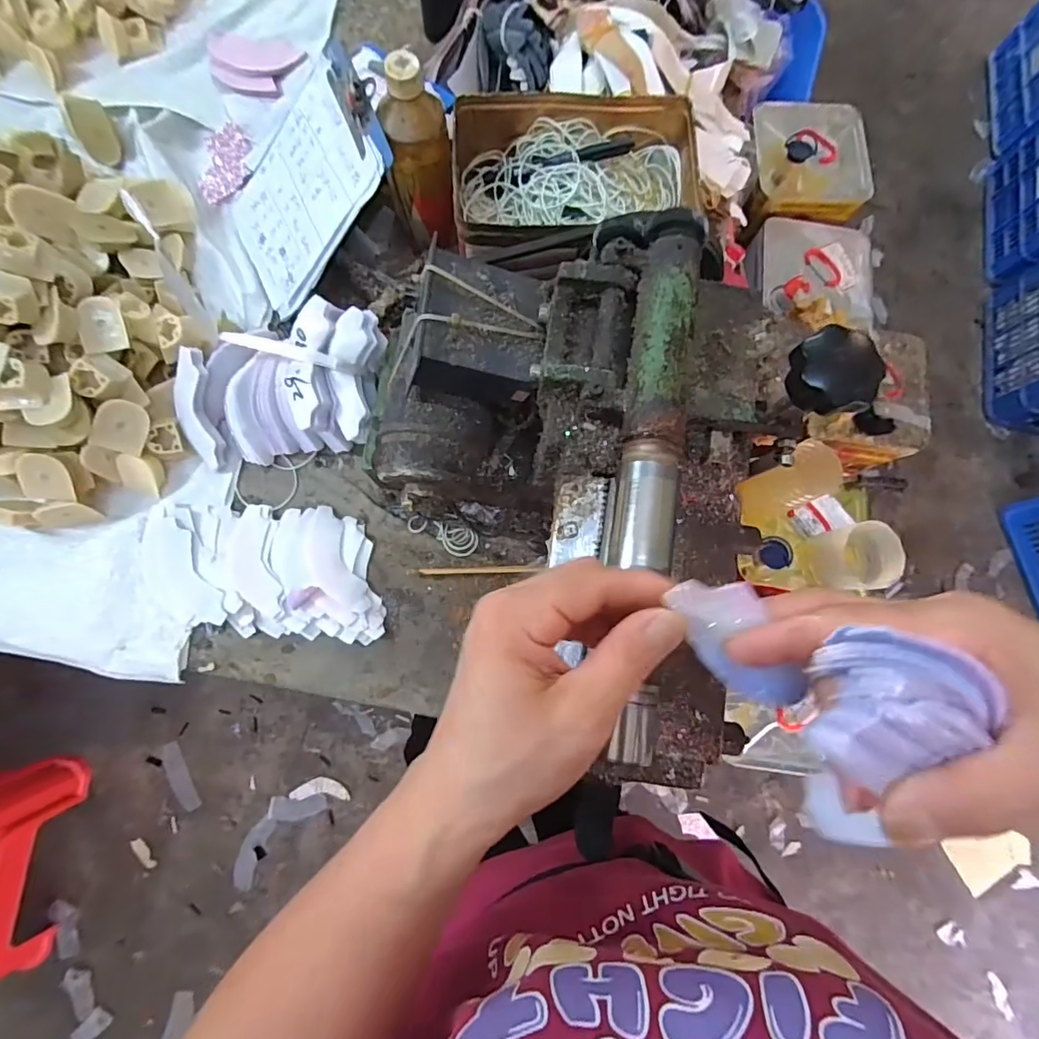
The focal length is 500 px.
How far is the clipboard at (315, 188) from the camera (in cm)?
51.5
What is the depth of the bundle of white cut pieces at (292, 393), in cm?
50.1
